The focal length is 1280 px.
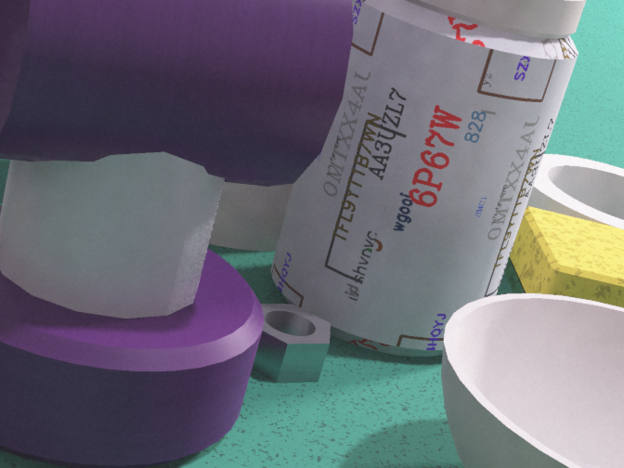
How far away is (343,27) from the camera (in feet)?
1.01

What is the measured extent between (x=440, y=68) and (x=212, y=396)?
0.417ft

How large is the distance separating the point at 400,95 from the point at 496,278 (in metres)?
0.08

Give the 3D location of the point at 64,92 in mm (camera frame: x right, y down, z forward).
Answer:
(-55, -31, 286)

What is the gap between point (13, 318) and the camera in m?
0.31

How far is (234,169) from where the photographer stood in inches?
12.63

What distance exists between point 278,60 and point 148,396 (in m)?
0.09

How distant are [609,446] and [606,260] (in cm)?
11.6

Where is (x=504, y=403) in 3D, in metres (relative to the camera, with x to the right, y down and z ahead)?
(0.057, 0.050, 0.376)

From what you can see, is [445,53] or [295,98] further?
[445,53]

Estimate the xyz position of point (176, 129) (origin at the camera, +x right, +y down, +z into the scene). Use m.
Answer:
(-0.032, -0.024, 0.301)

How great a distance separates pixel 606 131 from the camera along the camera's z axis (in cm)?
82.2

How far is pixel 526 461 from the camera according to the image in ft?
0.97

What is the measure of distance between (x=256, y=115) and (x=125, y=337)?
0.06 metres

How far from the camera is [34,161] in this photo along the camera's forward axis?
315 millimetres

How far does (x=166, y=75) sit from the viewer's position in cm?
29.1

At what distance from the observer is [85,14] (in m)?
0.28

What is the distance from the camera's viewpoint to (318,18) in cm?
30.5

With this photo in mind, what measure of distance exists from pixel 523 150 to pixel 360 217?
5.6 centimetres
